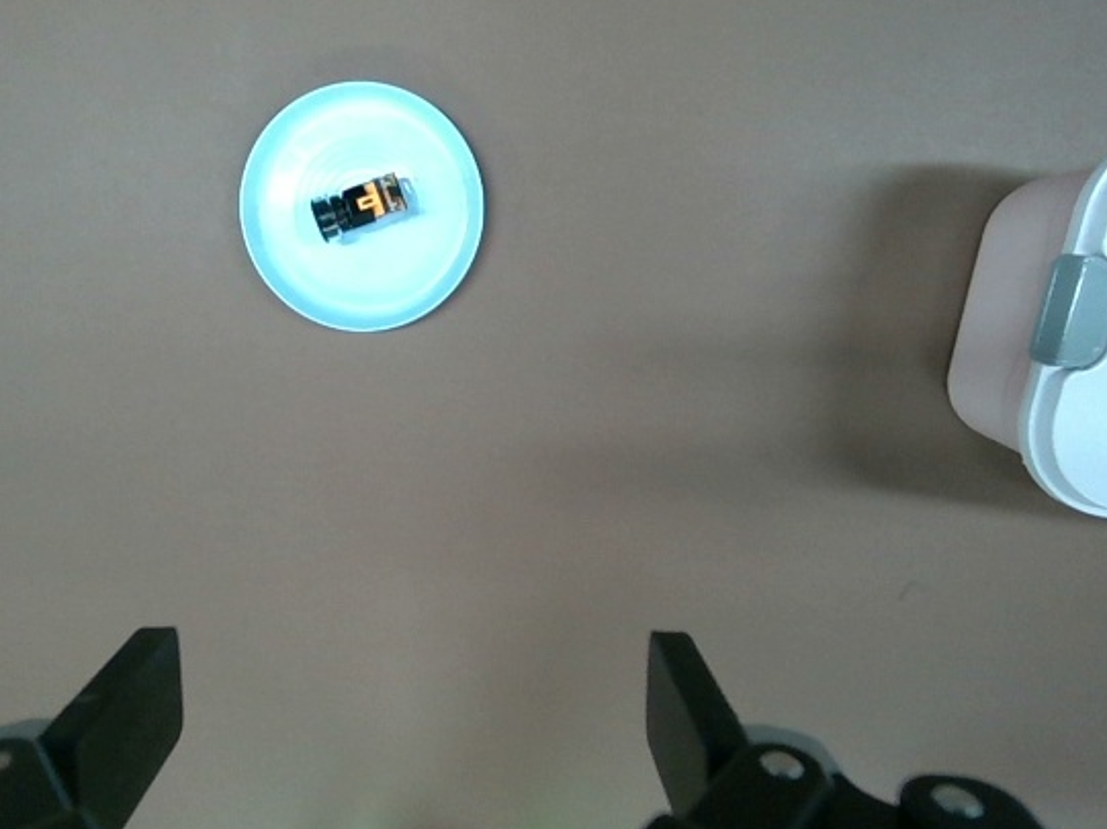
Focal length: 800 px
The breadth of the light blue plate is about 0.185 meters.
Out of the light blue plate and the white lidded box, closest to the camera is the white lidded box.
The orange switch appears at a camera distance of 0.575 meters.
